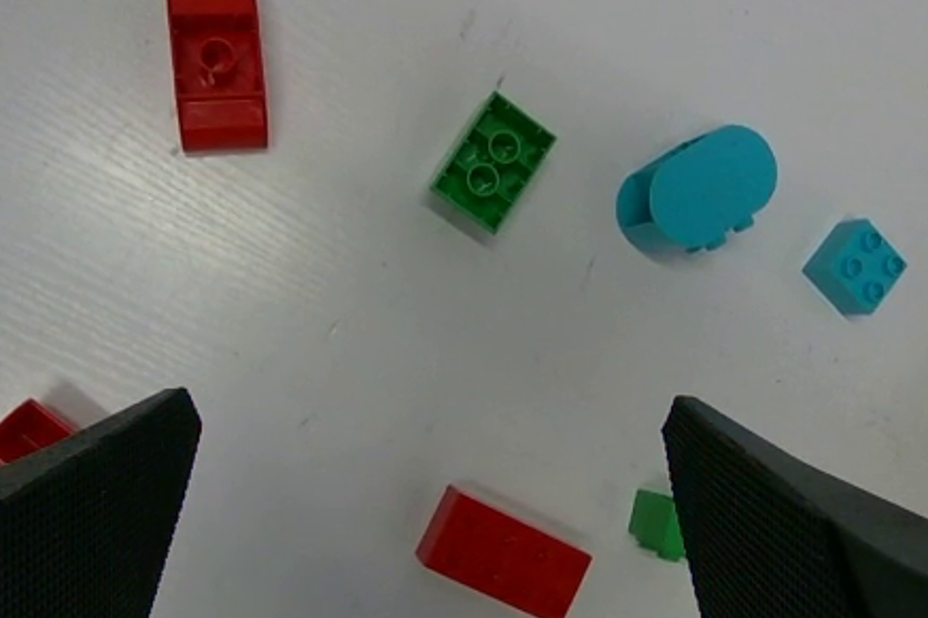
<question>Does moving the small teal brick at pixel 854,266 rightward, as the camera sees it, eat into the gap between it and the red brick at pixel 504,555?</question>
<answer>No</answer>
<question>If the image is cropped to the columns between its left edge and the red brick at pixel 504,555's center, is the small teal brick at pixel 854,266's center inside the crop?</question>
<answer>No</answer>
